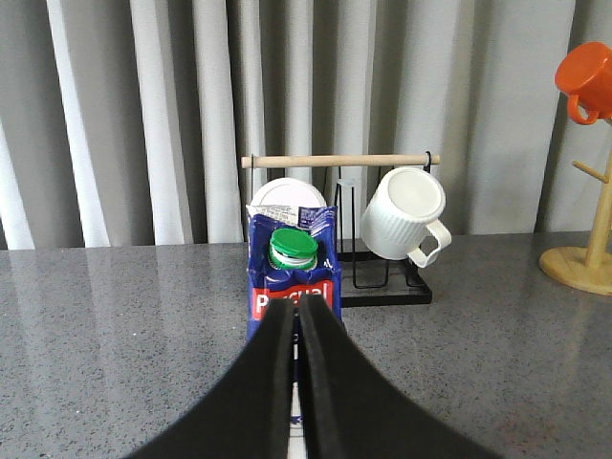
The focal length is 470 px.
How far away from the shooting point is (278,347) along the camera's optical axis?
0.089m

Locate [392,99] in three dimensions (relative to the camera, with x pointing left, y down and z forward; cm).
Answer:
(-13.8, -17.6, 75.1)

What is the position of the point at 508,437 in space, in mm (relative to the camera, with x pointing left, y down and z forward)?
(-169, 190, 399)

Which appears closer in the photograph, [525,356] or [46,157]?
[525,356]

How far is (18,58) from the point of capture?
65.9cm

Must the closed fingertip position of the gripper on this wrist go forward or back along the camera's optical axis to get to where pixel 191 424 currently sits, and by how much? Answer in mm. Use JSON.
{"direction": "back", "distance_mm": 50}

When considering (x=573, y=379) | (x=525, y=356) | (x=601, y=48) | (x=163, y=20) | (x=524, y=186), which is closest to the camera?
(x=573, y=379)

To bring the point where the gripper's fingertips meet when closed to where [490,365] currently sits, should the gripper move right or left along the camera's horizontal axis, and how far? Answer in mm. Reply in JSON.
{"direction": "right", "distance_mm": 188}

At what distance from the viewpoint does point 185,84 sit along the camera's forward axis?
0.702 m

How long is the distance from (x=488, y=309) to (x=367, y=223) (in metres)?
0.184

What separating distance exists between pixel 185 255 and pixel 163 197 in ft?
0.320

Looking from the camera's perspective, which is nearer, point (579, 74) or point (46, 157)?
point (579, 74)

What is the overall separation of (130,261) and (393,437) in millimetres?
690

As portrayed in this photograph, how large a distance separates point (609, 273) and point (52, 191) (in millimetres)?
821

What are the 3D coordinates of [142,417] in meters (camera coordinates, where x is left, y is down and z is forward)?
(0.143, 0.181, 0.416)

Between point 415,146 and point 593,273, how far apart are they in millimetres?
303

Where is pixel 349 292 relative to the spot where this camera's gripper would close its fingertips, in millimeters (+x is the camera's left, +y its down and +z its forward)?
(-56, 72, 489)

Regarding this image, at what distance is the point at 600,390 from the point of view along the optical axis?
45.1 cm

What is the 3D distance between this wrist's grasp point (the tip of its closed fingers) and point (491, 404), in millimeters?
388

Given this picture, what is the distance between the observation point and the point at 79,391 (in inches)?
17.55

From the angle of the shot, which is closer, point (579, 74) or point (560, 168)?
point (579, 74)

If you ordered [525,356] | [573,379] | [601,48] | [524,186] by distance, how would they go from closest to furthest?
[573,379] → [525,356] → [601,48] → [524,186]

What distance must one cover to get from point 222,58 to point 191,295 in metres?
0.326

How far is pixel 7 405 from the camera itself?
42.7cm

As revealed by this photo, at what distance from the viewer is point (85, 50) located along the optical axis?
2.120 feet

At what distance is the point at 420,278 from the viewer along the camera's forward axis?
24.66 inches

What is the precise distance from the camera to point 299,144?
0.717 meters
